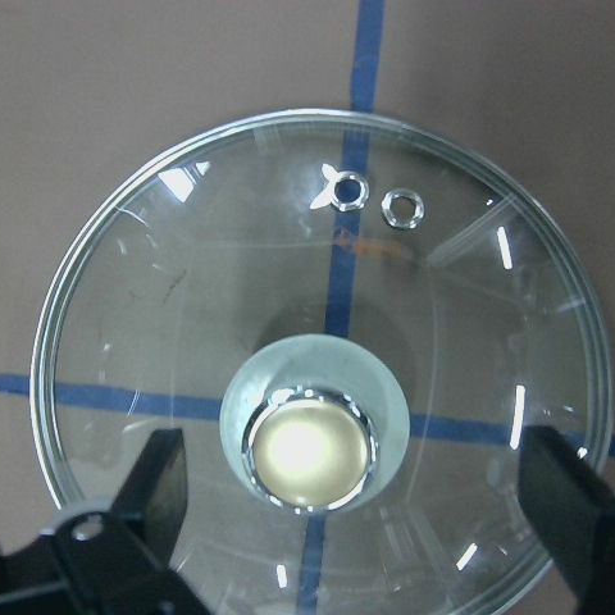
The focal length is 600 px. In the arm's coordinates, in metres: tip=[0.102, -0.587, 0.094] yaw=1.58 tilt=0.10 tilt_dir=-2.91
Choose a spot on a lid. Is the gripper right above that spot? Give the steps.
Lid: at (326, 294)
Going straight down, the gripper lands at: (349, 416)
Gap right in the image ≈ -0.008 m
Gap up in the image ≈ 0.033 m
Image right, in the arm's axes = (cos(yaw), sin(yaw)) = (cos(1.58), sin(1.58)) = (-0.009, 1.000)
Image up, in the arm's axes = (-sin(yaw), cos(yaw)) = (-1.000, -0.009)
Move = gap right · image right + gap up · image up = -0.008 · (-0.009, 1.000) + 0.033 · (-1.000, -0.009) = (-0.033, -0.008) m
Target = tip + move = (0.102, -0.587) + (-0.033, -0.008) = (0.069, -0.595) m
Distance to move = √((-0.033)² + (-0.008)²) = 0.034 m
Lined up (within 0.02 m)? 0.034 ≥ 0.02, so no
